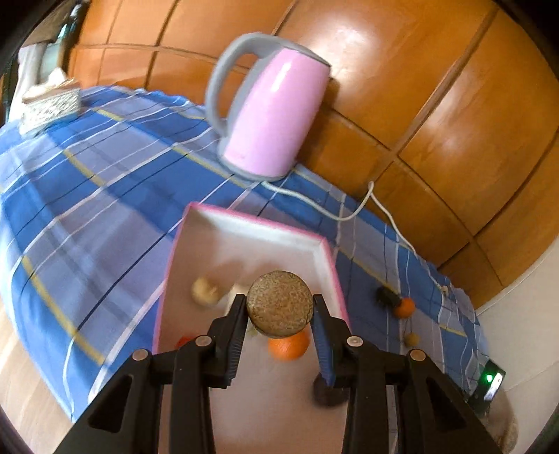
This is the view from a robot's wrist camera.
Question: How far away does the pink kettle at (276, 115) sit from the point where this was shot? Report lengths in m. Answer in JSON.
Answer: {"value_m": 0.283}

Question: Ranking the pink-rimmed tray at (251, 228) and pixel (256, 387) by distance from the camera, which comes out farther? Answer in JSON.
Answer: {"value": "pink-rimmed tray at (251, 228)"}

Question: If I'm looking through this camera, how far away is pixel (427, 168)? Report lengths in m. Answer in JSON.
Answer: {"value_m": 0.408}

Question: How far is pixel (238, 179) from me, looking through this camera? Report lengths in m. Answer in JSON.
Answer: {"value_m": 0.344}

